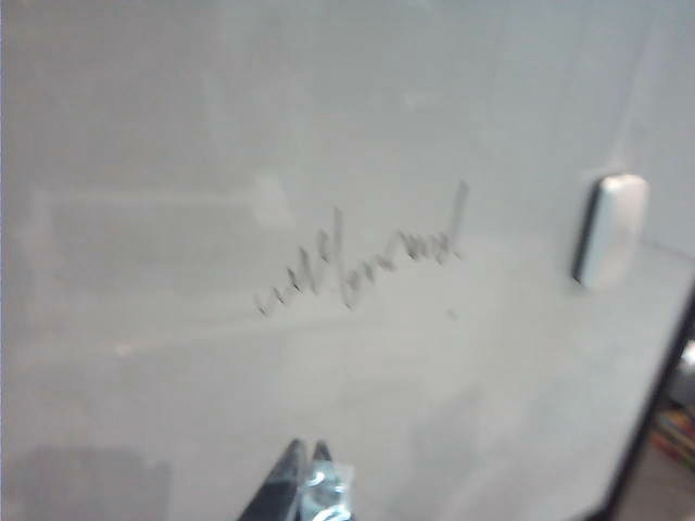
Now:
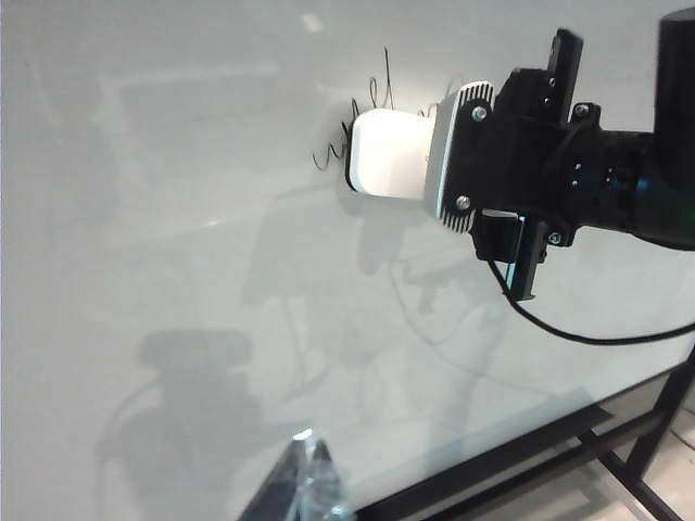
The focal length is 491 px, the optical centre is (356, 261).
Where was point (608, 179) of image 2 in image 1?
moved
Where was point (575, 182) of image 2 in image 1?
moved
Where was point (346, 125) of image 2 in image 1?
[293, 272]
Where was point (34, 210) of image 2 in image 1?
out of view
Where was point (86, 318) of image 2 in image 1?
out of view
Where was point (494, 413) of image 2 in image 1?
out of view
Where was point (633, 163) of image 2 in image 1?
moved
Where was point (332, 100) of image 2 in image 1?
[284, 246]
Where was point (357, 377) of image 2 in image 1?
out of view
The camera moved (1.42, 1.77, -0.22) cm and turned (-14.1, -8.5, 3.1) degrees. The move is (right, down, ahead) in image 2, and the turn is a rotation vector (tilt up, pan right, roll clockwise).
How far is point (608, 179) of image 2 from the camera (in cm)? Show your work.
In image 1: it moved, so can't triangulate
Depth by eye ≈ 27.1 cm
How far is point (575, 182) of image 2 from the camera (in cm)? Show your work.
In image 1: it moved, so can't triangulate
Depth by eye ≈ 28.3 cm
